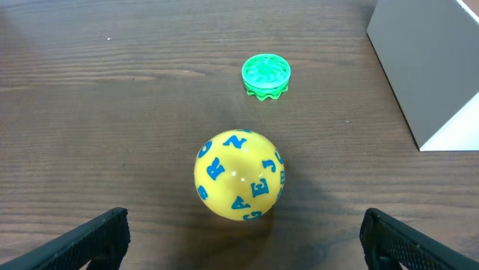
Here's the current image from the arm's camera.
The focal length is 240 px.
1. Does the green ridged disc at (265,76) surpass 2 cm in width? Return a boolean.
true
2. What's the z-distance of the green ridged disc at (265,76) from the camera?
That's 0.256 m.
